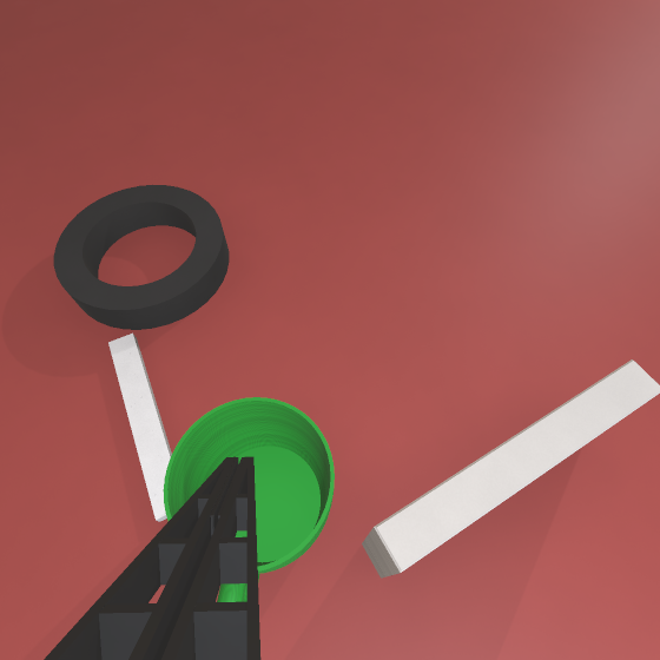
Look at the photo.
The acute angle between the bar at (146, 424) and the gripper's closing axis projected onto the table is 65°.
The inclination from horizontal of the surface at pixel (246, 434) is 83°.
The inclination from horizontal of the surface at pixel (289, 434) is 84°.
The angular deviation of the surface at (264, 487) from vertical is 90°.
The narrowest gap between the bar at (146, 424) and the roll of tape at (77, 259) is 0.6 cm.
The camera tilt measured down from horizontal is 59°.
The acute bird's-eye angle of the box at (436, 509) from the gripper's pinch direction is 29°.
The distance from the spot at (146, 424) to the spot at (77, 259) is 12.6 cm.
